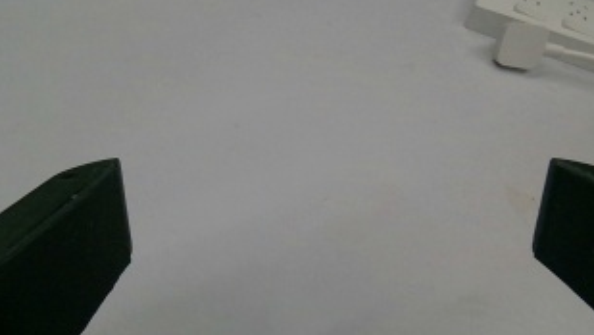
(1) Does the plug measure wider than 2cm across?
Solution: yes
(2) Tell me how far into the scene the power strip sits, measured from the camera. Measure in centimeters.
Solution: 38.2cm
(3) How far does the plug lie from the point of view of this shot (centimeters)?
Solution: 34.9cm
